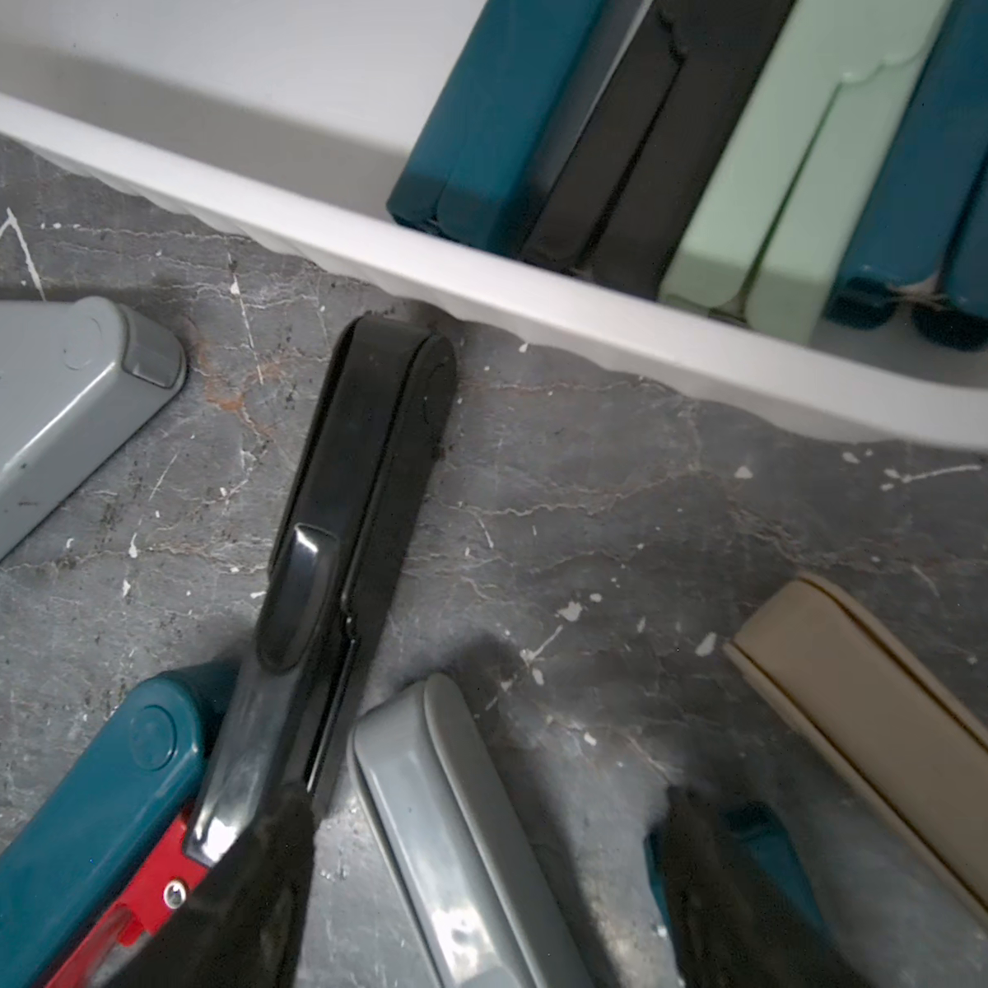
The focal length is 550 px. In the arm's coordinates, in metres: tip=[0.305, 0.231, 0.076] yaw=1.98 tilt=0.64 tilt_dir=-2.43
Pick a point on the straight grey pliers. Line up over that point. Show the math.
Straight grey pliers: at (443, 820)
Where the gripper would land: (546, 720)
Gap right in the image ~ -0.020 m
Gap up in the image ~ -0.016 m
Image right, in the arm's axes = (cos(yaw), sin(yaw)) = (cos(1.98), sin(1.98)) = (-0.398, 0.917)
Image up, in the arm's axes = (-sin(yaw), cos(yaw)) = (-0.917, -0.398)
Move = gap right * image right + gap up * image up = -0.020 * (-0.398, 0.917) + (-0.016) * (-0.917, -0.398) = (0.023, -0.012) m
Goal = tip + move = (0.305, 0.231) + (0.023, -0.012) = (0.328, 0.219) m
Length of the move = sqrt(0.023**2 + (-0.012)**2) = 0.026 m
Lined up before moving (within 0.02 m)? 0.026 >= 0.02, so no
